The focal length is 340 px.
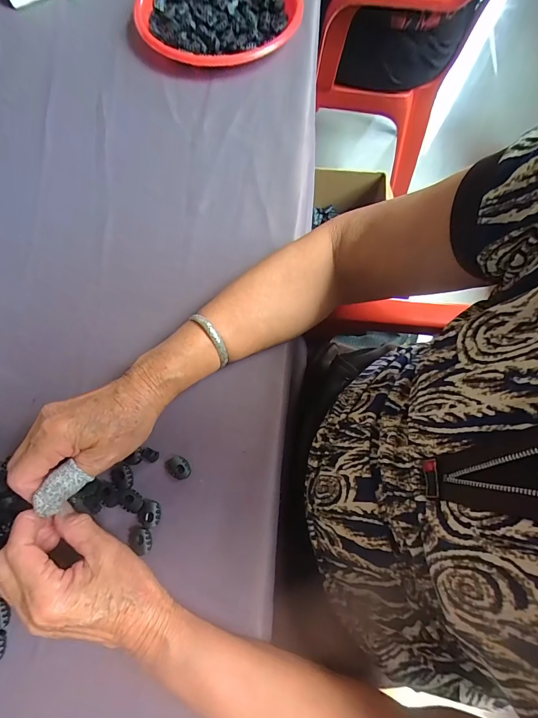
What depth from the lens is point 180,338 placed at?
0.965ft

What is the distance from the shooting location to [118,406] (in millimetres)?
260

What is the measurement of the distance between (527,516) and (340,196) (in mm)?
950

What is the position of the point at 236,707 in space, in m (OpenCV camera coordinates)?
(-0.022, 0.237, 0.217)

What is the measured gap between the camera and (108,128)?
45.2 cm

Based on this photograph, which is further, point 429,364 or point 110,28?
point 110,28

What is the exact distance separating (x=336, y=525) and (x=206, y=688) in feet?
0.485

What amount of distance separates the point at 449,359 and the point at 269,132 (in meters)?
0.377

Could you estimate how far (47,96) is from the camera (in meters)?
0.477

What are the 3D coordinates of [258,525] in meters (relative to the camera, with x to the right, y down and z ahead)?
(-0.010, 0.153, 0.302)

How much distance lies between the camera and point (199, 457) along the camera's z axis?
0.310m

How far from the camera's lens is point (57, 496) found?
24.3cm

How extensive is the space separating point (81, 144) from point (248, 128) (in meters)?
0.216

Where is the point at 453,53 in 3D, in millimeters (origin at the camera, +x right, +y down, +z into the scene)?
(370, -611, 748)

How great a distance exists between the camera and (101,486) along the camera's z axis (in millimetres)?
292

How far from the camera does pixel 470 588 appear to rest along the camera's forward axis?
0.197 metres

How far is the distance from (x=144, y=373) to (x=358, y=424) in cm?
19.7

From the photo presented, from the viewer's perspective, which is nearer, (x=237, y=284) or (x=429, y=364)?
(x=429, y=364)

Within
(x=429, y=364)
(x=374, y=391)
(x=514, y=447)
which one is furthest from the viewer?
(x=374, y=391)

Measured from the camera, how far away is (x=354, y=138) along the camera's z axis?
120.4 cm

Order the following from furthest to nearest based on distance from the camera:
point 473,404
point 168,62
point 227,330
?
point 168,62 → point 227,330 → point 473,404

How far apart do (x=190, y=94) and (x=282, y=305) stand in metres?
0.361

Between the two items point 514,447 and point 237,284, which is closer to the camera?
point 514,447
